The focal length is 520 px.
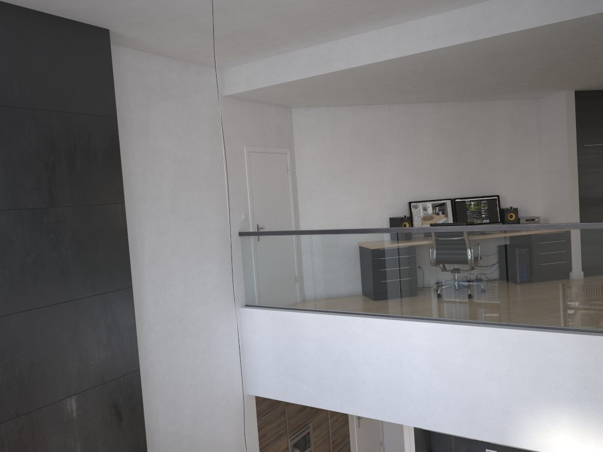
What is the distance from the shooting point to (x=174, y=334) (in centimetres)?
535

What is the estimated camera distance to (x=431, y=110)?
765 centimetres

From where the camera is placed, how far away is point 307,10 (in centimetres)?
432

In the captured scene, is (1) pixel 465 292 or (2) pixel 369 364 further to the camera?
(2) pixel 369 364

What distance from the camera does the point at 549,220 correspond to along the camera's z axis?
7.96 metres

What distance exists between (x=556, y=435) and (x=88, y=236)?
4220 millimetres

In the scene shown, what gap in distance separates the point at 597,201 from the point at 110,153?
671 centimetres

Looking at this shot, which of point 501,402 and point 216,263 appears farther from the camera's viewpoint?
point 216,263

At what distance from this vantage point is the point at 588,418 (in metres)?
4.24

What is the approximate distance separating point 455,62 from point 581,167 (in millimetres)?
3472

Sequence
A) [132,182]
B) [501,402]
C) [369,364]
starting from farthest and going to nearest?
[369,364], [132,182], [501,402]

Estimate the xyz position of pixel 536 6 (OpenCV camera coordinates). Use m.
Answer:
(1.88, -1.76, 4.19)

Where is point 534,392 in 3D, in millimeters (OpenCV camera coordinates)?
(1993, 1425, 4457)

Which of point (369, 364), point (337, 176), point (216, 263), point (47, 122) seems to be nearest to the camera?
point (47, 122)

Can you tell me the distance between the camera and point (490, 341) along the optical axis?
462 cm

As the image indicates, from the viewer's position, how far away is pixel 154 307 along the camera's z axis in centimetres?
515

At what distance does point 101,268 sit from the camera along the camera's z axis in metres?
4.30

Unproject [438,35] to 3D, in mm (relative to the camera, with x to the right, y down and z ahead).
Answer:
(1218, -1700, 4645)

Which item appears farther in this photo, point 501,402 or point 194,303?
point 194,303

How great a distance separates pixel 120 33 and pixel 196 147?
58.3 inches

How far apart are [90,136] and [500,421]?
4284 mm

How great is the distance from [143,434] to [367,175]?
452 centimetres

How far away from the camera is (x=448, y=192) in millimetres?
7753
